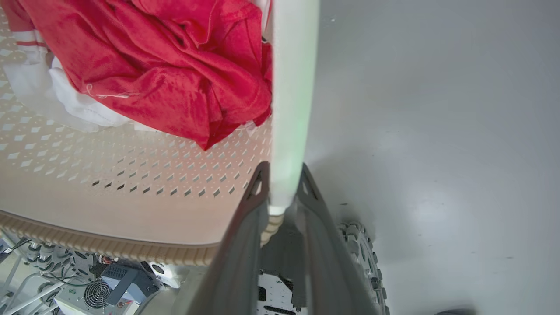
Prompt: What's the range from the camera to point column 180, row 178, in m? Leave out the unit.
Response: 0.191

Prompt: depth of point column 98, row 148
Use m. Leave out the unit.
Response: 0.204

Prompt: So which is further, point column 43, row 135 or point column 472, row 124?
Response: point column 472, row 124

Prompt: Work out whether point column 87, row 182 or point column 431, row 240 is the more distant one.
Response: point column 431, row 240

